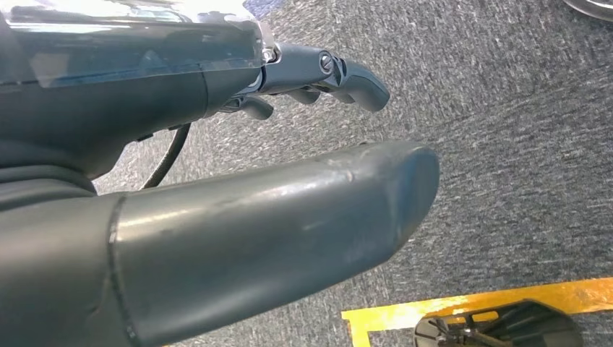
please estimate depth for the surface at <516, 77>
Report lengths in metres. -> 0.554
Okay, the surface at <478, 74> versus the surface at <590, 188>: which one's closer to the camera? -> surface at <590, 188>
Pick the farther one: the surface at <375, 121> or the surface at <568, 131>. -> surface at <375, 121>
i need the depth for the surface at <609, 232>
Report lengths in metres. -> 0.469
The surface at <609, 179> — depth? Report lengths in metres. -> 0.474
